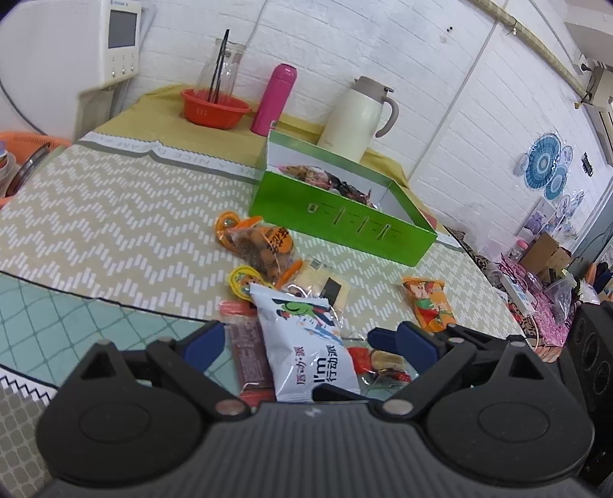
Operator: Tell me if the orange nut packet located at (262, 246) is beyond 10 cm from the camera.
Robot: yes
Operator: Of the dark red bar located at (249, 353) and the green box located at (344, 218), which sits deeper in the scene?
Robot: The green box is the farther one.
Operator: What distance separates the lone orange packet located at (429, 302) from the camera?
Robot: The lone orange packet located at (429, 302) sits about 13.3 in away.
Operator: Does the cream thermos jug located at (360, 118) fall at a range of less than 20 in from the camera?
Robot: no
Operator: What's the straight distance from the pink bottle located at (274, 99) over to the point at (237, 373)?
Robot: I'd say 25.4 in.
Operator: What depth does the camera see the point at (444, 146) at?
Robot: The depth is 35.1 in.
